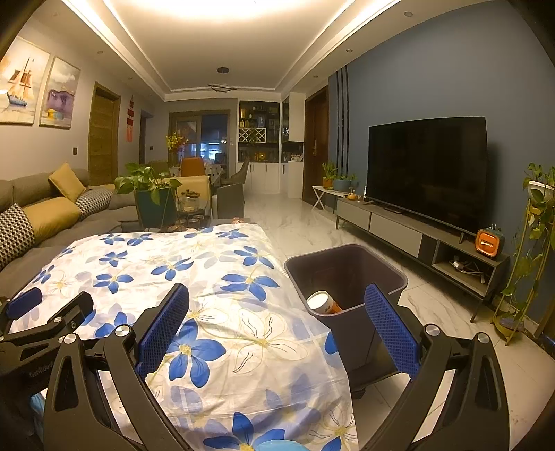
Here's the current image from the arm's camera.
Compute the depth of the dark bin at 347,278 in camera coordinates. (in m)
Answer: It's about 0.583m away.
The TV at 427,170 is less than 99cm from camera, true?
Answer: no
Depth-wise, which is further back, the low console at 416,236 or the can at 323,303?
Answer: The low console is the more distant one.
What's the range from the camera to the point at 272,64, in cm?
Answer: I'd say 294.6cm.
